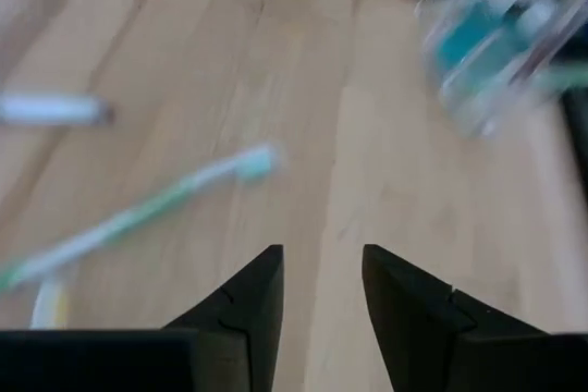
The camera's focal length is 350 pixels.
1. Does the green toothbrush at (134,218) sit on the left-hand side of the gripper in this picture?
yep
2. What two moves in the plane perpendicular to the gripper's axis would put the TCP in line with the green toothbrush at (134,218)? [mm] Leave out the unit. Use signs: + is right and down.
(-107, 33)
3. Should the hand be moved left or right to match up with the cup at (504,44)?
right
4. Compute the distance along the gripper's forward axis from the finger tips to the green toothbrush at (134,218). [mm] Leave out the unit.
103
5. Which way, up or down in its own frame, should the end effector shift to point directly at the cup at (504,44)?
up
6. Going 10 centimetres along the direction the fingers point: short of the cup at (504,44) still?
yep
